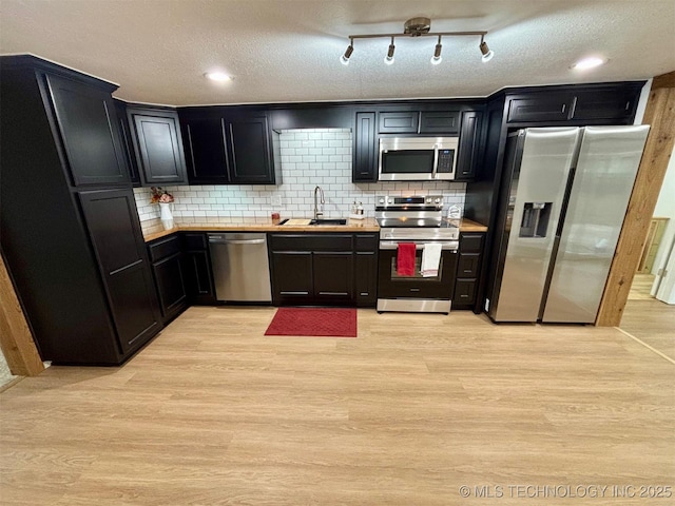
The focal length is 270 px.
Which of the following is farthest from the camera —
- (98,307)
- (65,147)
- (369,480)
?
(98,307)

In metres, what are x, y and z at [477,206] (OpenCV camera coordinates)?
(1.54, -0.52, 2.97)

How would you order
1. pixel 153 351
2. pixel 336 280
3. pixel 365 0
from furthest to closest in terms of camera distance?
1. pixel 336 280
2. pixel 153 351
3. pixel 365 0

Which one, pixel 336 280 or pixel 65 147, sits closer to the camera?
pixel 65 147

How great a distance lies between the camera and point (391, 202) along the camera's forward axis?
10.5 ft

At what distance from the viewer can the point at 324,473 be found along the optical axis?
1.41m

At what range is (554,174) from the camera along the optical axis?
2340 millimetres

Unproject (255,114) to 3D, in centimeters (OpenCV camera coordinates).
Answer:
(-87, -147, 286)

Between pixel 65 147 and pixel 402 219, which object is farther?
pixel 402 219

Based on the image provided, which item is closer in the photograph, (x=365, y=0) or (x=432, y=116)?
(x=365, y=0)

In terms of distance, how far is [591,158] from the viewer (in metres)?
2.28

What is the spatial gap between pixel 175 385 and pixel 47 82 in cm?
212

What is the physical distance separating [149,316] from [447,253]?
2.96 metres

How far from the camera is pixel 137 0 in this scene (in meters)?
1.12

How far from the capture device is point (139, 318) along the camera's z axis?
237 centimetres

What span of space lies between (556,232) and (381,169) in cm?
174

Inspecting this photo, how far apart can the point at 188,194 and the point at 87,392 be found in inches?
89.8

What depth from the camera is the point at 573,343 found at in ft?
8.17

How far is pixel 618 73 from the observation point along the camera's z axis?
82.1 inches

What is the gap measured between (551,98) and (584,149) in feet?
1.76

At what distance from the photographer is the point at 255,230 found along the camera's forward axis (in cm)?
288

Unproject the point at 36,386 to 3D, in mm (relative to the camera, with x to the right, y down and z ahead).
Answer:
(-2230, 988, 2002)

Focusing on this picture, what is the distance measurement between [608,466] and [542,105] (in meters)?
2.65
